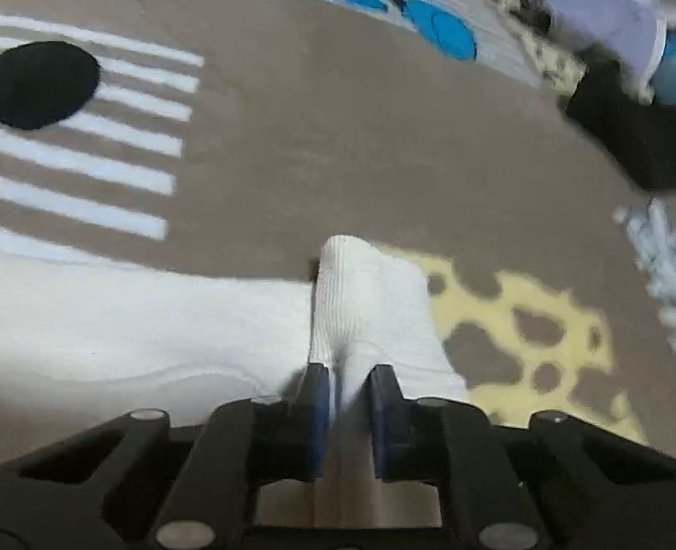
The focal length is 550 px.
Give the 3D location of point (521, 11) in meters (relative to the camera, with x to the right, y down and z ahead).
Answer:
(0.240, -0.342, 0.626)

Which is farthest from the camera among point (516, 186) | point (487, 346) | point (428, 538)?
point (516, 186)

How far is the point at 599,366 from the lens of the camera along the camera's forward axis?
9.80 inches

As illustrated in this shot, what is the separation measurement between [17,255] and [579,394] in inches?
9.18

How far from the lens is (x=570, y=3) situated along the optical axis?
0.557 meters

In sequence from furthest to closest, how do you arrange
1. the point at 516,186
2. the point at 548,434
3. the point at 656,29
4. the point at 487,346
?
1. the point at 656,29
2. the point at 516,186
3. the point at 487,346
4. the point at 548,434

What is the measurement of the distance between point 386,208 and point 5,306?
0.170 m

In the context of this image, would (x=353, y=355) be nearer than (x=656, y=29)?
Yes

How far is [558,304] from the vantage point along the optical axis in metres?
0.264

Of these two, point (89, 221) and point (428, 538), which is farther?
point (89, 221)

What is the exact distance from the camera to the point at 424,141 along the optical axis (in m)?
0.305

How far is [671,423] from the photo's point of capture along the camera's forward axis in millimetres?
247

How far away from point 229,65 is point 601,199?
0.902 feet

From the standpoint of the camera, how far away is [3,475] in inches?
2.65

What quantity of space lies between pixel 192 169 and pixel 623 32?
1.936 ft

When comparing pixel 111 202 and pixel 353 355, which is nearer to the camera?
pixel 353 355

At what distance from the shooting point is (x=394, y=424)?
0.334 ft

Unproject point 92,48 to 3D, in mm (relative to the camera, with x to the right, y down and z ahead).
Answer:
(-120, -109, 231)

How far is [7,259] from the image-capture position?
5.73 inches

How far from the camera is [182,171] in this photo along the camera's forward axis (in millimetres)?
208

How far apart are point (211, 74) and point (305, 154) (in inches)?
2.60

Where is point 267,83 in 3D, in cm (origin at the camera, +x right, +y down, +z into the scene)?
(-3.7, -10.0, 27.3)

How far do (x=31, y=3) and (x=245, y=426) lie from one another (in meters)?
0.271
